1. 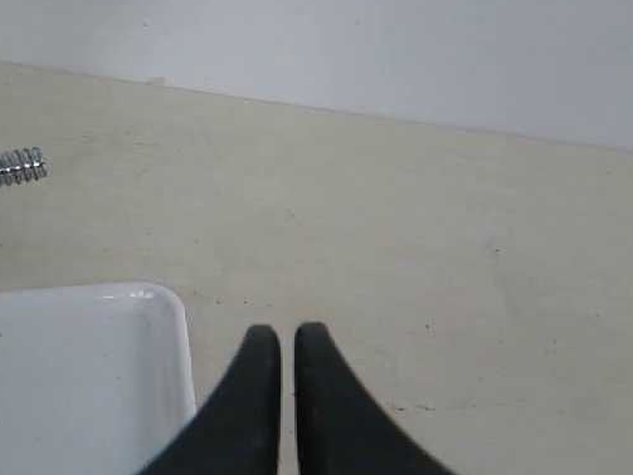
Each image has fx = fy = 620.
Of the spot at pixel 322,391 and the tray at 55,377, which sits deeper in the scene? the tray at 55,377
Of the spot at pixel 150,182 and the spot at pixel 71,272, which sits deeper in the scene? the spot at pixel 150,182
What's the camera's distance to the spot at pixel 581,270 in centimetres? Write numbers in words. forty-nine centimetres
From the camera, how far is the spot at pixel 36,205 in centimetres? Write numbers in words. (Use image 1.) forty-seven centimetres
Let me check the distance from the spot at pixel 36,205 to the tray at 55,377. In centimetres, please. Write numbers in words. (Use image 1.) eighteen centimetres
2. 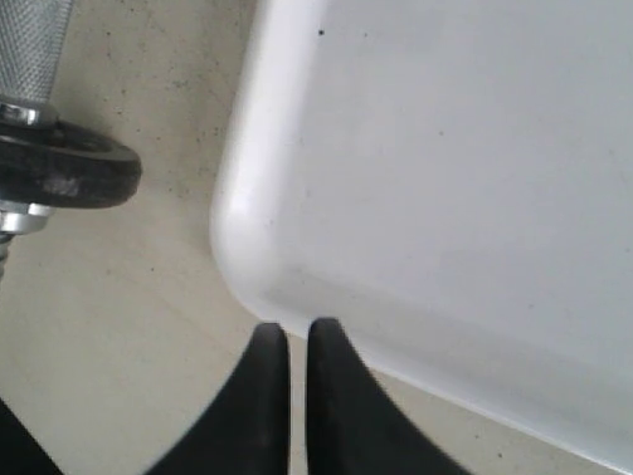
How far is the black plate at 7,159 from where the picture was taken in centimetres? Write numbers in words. fifteen centimetres
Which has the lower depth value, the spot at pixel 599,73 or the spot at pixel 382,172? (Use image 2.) the spot at pixel 599,73
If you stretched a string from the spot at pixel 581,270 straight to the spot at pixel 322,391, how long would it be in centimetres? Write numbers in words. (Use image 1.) forty-four centimetres
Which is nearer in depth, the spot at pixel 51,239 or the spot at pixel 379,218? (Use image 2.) the spot at pixel 379,218
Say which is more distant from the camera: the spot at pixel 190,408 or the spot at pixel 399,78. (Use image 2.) the spot at pixel 190,408
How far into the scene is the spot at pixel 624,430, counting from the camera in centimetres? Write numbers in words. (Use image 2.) sixteen centimetres
